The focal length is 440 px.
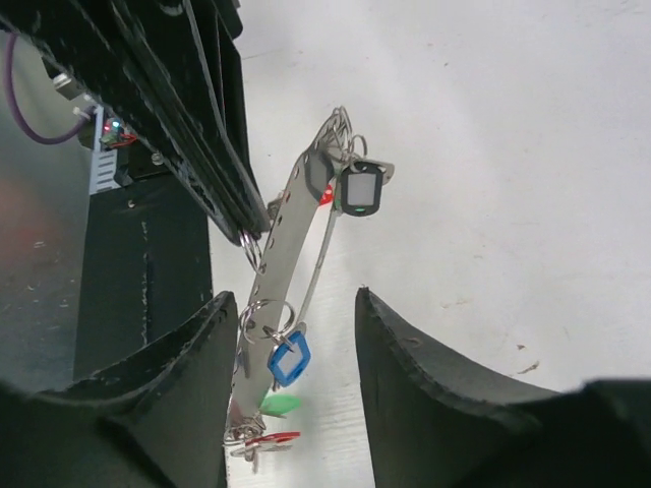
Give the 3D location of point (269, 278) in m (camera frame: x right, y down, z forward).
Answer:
(-0.024, 0.014, 0.179)

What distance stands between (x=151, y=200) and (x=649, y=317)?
43.9cm

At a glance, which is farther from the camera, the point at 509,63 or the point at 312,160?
the point at 509,63

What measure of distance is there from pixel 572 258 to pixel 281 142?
284mm

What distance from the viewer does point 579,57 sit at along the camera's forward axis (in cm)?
46.0

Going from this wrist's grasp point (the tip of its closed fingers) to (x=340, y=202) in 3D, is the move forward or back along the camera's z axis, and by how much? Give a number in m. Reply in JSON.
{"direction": "forward", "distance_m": 0.058}

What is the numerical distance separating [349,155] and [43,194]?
408mm

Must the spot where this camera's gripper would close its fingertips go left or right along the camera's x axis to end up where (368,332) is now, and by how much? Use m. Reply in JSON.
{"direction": "right", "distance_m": 0.021}

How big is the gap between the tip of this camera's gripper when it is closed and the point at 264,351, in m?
0.051

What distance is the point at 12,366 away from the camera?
36.7 centimetres

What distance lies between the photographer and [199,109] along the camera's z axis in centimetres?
13.7

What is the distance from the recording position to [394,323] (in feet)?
0.370

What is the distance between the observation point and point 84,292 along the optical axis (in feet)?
1.292

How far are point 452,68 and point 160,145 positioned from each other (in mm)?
412

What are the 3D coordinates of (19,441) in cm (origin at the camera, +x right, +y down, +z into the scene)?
(-2.6, 1.7, 3.5)

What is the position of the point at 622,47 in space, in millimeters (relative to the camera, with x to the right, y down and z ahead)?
(298, -199, 460)

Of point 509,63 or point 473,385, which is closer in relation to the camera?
point 473,385

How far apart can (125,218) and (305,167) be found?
31.1 centimetres

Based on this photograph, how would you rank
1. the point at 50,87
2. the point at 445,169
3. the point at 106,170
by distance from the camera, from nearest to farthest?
the point at 445,169, the point at 106,170, the point at 50,87

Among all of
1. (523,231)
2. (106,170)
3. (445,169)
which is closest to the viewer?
(523,231)

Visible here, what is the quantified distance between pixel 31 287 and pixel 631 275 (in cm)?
52.3

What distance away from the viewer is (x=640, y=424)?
3.2cm

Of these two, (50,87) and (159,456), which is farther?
(50,87)

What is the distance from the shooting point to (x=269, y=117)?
1.542ft

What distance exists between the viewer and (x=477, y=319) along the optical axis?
0.348 m

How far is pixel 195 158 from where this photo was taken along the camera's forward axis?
0.473 feet

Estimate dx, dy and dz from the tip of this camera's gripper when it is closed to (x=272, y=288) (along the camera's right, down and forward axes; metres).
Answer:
(-0.012, -0.001, 0.032)
